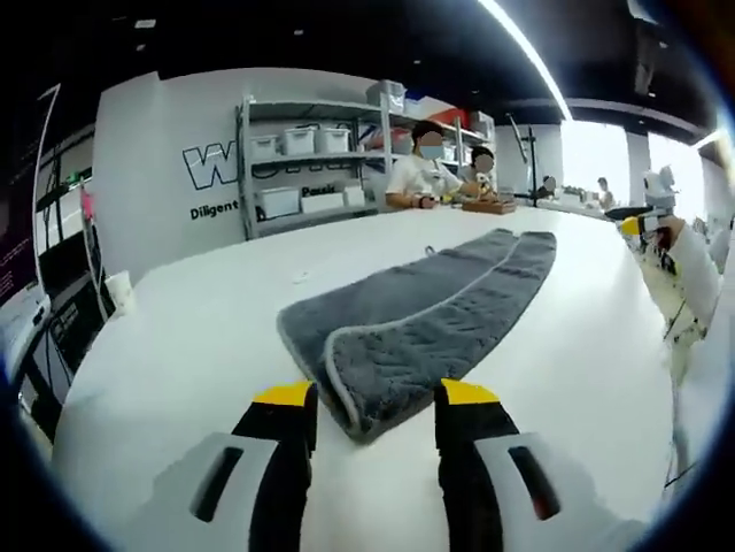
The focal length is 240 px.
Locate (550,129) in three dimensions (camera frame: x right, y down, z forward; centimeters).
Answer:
(432.5, -354.4, 390.8)

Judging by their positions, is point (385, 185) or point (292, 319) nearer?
point (292, 319)

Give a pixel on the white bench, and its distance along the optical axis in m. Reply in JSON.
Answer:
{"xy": [184, 345], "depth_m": 0.243}

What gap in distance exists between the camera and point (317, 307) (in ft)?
1.045

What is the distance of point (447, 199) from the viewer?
1627 mm

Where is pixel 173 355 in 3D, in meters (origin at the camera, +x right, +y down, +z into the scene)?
(-0.253, 0.102, 0.220)

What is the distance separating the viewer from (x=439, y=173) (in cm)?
156.9

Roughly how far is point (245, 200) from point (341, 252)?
213.2 cm

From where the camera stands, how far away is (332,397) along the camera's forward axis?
17.5 cm

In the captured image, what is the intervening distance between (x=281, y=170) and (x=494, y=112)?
4.992m

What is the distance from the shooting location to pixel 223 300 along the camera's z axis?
373 millimetres

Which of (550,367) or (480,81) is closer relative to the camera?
(550,367)

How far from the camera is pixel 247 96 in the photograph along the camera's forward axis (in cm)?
144.6

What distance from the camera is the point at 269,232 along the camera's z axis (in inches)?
95.34

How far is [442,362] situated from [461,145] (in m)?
3.925

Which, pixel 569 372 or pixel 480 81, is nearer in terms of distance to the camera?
pixel 569 372

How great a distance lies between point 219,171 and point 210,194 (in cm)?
25.7

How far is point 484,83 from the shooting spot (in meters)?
2.949
